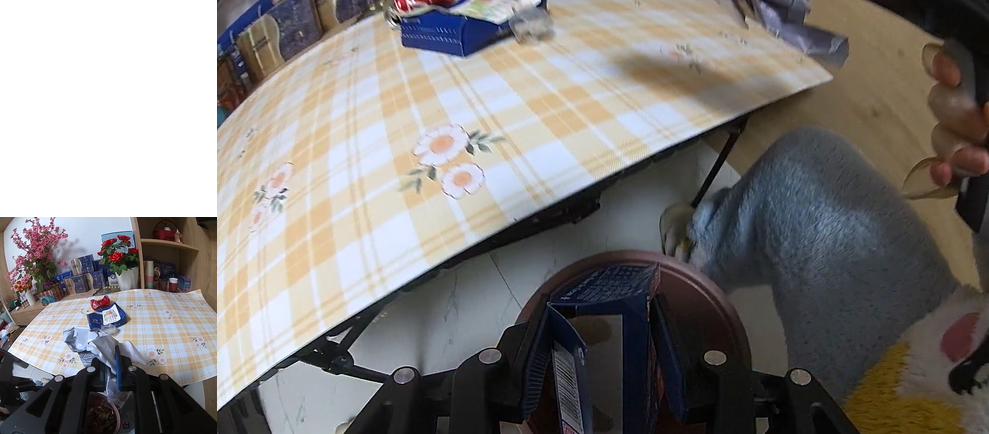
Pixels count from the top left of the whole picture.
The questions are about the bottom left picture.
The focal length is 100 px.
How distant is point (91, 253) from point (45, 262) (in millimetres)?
520

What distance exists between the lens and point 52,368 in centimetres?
29.0

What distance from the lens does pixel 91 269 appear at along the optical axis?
78.5 cm

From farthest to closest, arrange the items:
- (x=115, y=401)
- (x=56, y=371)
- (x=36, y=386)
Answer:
(x=56, y=371)
(x=36, y=386)
(x=115, y=401)

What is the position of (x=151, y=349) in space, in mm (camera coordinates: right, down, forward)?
(131, 74, 293)

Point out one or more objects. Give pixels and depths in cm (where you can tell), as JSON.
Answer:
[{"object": "crushed red can", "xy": [100, 303], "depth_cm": 50.5}, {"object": "clear plastic scrap", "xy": [110, 329]}, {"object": "yellow checked tablecloth", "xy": [168, 333], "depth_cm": 32.3}, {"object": "bin", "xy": [103, 414]}, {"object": "colourful card", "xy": [107, 317], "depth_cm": 41.0}]

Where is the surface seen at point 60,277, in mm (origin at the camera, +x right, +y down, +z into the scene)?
(-521, -519, 946)

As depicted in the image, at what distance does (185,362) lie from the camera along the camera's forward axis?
8.81 inches

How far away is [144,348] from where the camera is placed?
30.1cm

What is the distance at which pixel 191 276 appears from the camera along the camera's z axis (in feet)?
1.693

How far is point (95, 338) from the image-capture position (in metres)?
0.112

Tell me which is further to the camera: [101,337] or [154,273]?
[154,273]

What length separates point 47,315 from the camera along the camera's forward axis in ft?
2.002

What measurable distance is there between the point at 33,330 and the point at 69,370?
0.400 m

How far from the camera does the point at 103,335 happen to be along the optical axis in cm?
11.5

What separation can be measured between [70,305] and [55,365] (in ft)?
1.460

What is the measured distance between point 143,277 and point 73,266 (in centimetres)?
61.3

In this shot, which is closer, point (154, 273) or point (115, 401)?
point (115, 401)
